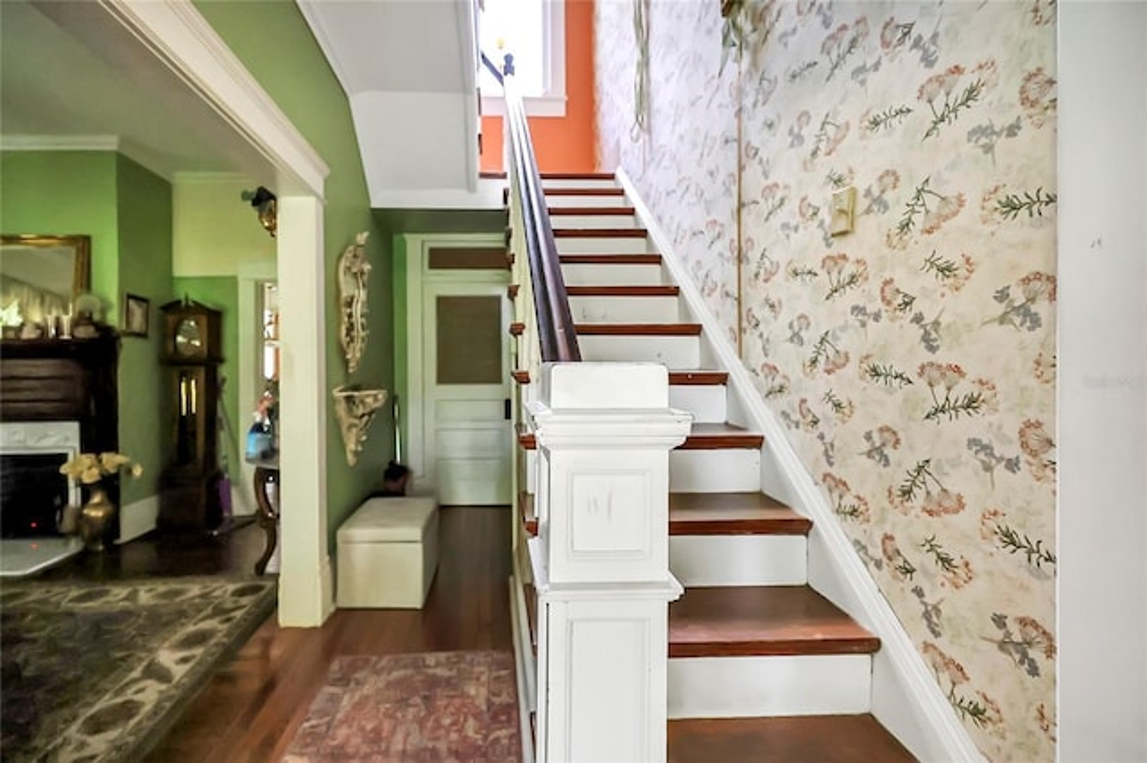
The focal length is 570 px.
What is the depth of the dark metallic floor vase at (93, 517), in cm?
332.8
